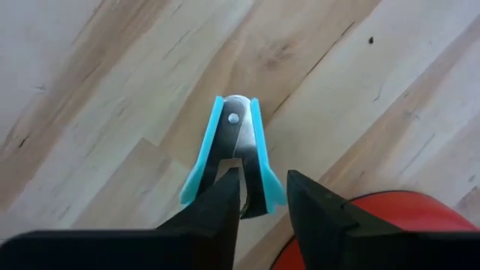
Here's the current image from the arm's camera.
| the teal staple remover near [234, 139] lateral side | Left. |
